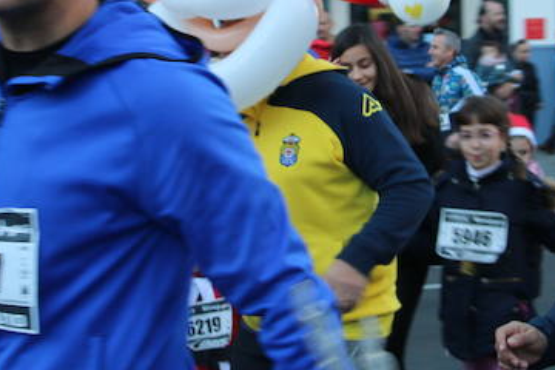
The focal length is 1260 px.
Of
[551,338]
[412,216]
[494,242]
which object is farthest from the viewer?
[494,242]

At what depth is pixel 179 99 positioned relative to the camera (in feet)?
6.32

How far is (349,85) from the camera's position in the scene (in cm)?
374

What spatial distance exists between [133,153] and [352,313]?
1.73m

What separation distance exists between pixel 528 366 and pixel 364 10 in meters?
15.9

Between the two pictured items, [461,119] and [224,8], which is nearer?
[224,8]

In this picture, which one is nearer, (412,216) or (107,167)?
(107,167)

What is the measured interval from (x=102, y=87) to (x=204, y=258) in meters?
0.31

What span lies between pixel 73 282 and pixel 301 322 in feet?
1.25

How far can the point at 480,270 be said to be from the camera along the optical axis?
498 centimetres

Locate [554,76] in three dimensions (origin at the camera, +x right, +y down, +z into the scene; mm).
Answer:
(4084, -1604, 18499)

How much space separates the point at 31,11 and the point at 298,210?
1678mm

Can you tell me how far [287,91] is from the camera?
12.2ft

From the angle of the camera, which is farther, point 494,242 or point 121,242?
point 494,242

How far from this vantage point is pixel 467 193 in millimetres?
5068

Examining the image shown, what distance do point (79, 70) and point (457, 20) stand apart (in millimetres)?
17333

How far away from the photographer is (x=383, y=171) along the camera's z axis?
11.8ft

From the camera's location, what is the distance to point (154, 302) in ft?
6.58

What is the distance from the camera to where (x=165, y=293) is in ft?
6.64

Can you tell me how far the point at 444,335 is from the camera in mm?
5077

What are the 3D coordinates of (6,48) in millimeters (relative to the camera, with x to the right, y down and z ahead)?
(-458, -231, 2122)

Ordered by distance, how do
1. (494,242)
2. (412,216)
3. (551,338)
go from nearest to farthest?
1. (551,338)
2. (412,216)
3. (494,242)

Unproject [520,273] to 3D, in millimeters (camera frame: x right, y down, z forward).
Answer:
(956, 347, 4982)
